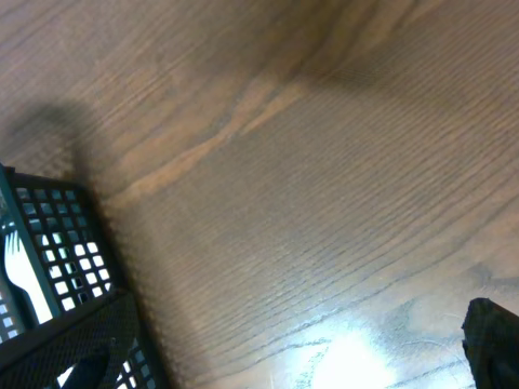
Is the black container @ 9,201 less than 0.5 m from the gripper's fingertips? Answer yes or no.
yes

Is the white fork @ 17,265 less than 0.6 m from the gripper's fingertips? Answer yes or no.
yes

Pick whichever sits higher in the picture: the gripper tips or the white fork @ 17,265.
the white fork @ 17,265

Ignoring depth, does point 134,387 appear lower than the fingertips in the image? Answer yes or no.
yes

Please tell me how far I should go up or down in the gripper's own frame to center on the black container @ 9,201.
down: 0.031 m

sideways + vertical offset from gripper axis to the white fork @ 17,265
left: 0.257 m, down: 0.121 m

